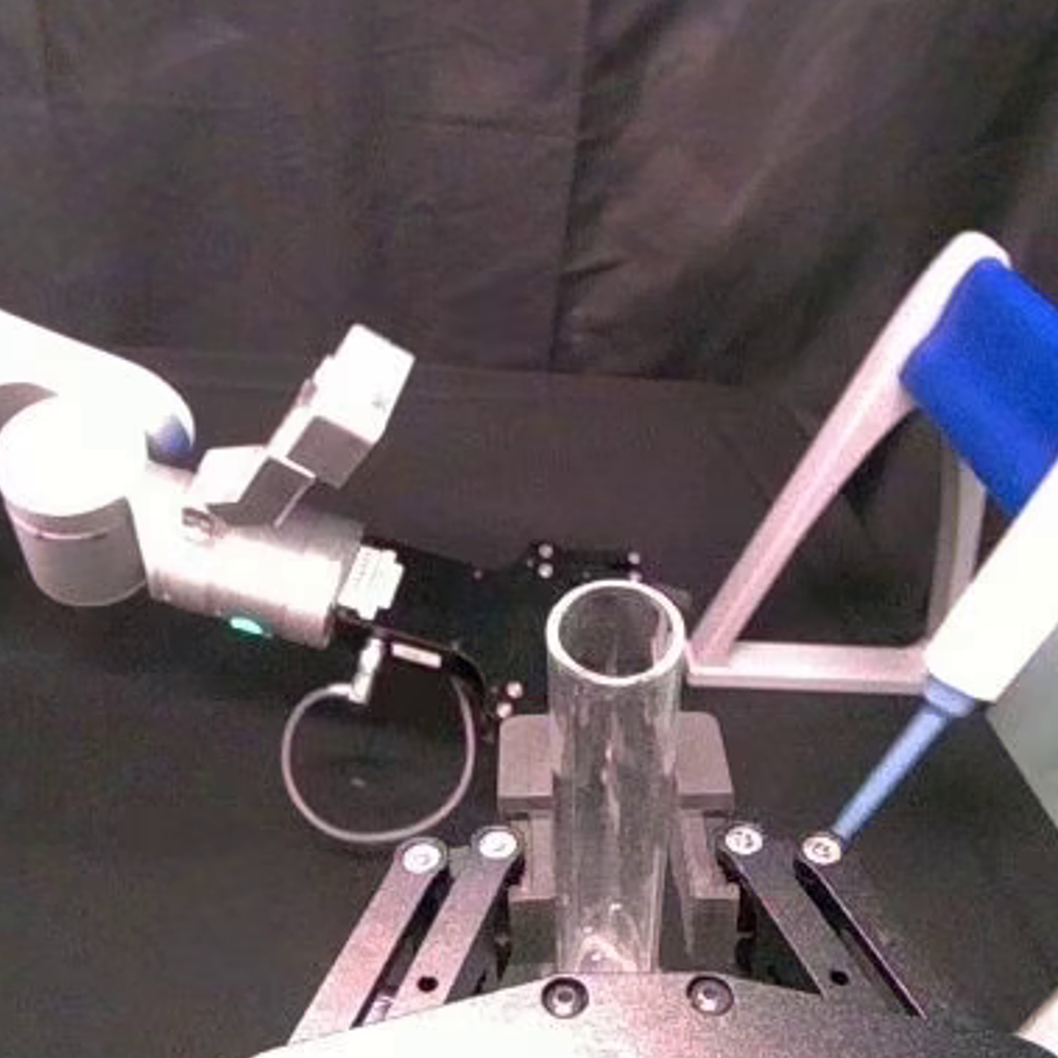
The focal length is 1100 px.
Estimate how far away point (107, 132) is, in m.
0.80
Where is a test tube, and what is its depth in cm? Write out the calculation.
Pixel: (612, 629)
Endpoints: (554, 776), (674, 776)
Size in pixels = 674 − 554 = 120 px
Actual size ≈ 1.8 cm
Distance from the camera = focal length × actual size / size in pixels = 1100 × 1.8 / 120 = 16.5 cm
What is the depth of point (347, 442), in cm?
36.3
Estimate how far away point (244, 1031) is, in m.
0.42
